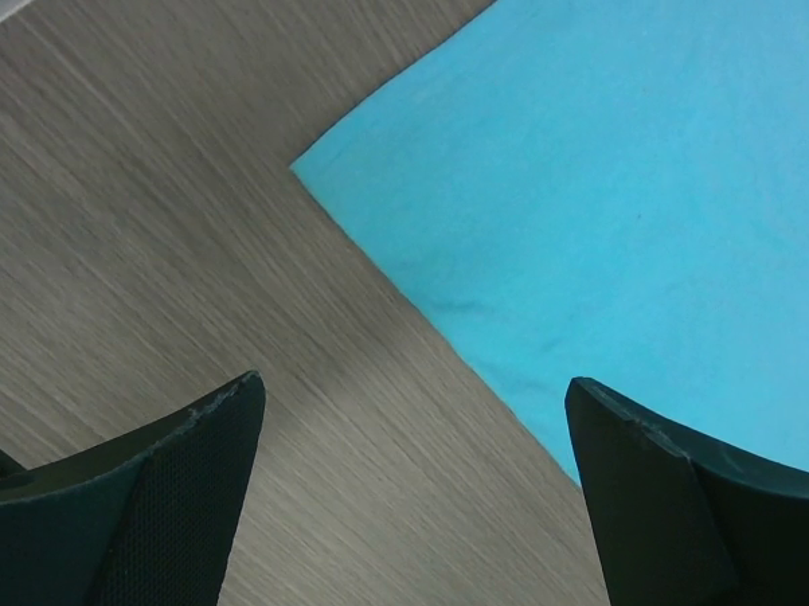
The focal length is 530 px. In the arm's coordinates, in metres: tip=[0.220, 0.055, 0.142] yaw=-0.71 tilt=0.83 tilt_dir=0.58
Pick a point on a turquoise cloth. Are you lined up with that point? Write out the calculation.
Turquoise cloth: pixel (608, 188)
Where the gripper would land if lowered straight down: (346, 339)
Error right in the picture: about 0.152 m
Error up in the picture: about 0.084 m
Picture right, in the arm's axes = (cos(yaw), sin(yaw)) = (cos(-0.71), sin(-0.71)) = (0.758, -0.652)
Picture up, in the arm's axes = (-sin(yaw), cos(yaw)) = (0.652, 0.758)
Move = error right * picture right + error up * picture up = 0.152 * (0.758, -0.652) + 0.084 * (0.652, 0.758) = (0.170, -0.035) m
Goal = tip + move = (0.220, 0.055) + (0.170, -0.035) = (0.390, 0.020) m
Distance to move = sqrt(0.170^2 + (-0.035)^2) = 0.174 m
Lined up (within 0.02 m)? 0.174 >= 0.02, so no
